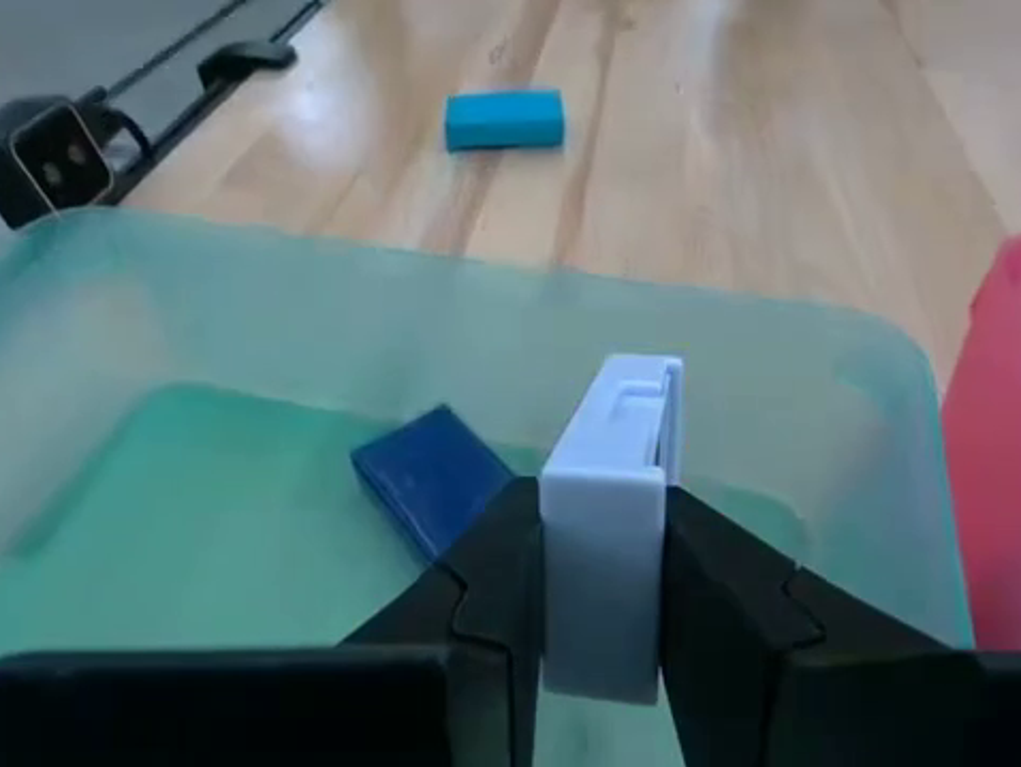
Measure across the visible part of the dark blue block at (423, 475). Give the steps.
Real size: about 3.4 cm
Opposite edges: (388, 511), (470, 429)
Size in pixels = sqrt((470 - 388)^2 + (511 - 429)^2) = 116 px
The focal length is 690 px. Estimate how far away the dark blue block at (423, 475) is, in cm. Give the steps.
Distance from the camera = focal length * real size / size in pixels = 690 * 3.4 / 116 = 20.2 cm
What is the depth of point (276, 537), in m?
0.21
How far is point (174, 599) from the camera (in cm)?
19.6
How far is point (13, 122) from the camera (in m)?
0.29
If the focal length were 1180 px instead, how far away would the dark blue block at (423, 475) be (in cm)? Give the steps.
Distance from the camera = focal length * real size / size in pixels = 1180 * 3.4 / 116 = 34.6 cm
